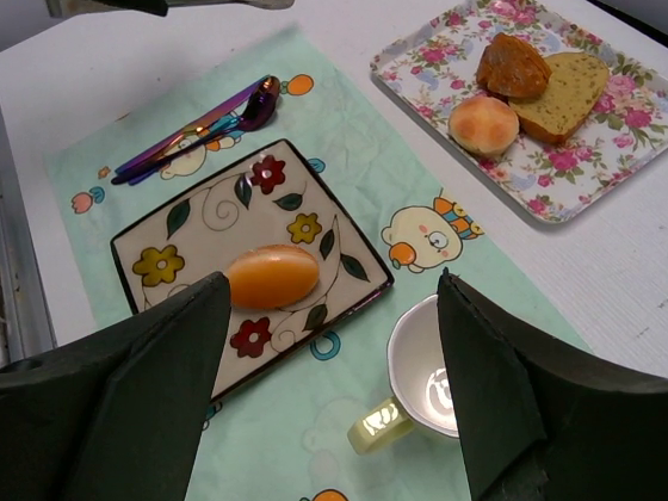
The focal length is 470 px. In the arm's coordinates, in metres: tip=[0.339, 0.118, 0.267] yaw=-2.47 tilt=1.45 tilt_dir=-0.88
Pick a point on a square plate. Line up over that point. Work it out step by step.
Square plate: at (211, 208)
Spot straight below the gripper: (387, 426)
Offset right in the picture ≈ -0.171 m
Offset up in the picture ≈ 0.209 m
Picture right, in the arm's axes = (cos(yaw), sin(yaw)) = (cos(-2.47), sin(-2.47)) = (-0.783, -0.622)
Picture up, in the arm's axes = (-sin(yaw), cos(yaw)) = (0.622, -0.783)
Move = offset right · picture right + offset up · picture up = -0.171 · (-0.783, -0.622) + 0.209 · (0.622, -0.783) = (0.264, -0.057) m
New position = tip + move = (0.339, 0.118) + (0.264, -0.057) = (0.603, 0.061) m
Length of the move = √(0.264² + (-0.057)²) = 0.270 m
Lined up before the move (within 0.02 m)? 0.270 ≥ 0.02, so no
